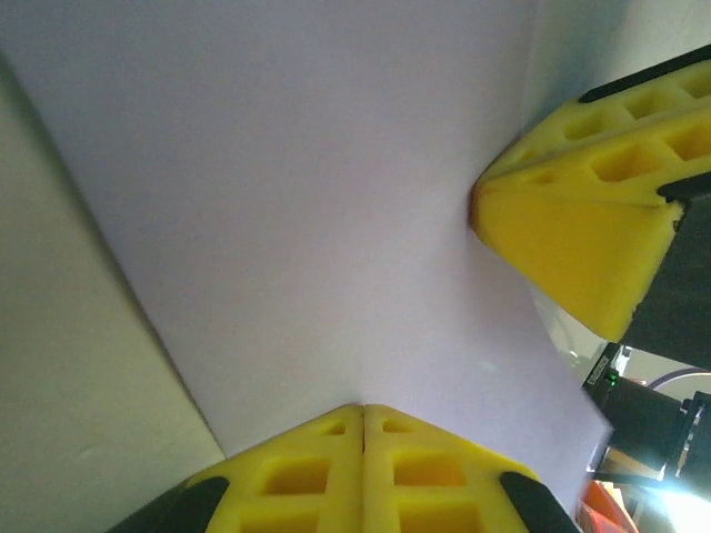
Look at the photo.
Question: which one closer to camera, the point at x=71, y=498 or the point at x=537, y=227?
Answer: point at x=71, y=498

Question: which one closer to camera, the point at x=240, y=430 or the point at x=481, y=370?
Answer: point at x=240, y=430

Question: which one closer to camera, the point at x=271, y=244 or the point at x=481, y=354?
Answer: point at x=271, y=244

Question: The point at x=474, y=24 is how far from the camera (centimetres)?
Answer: 7.9

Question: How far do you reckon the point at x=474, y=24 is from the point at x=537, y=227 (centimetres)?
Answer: 4.1

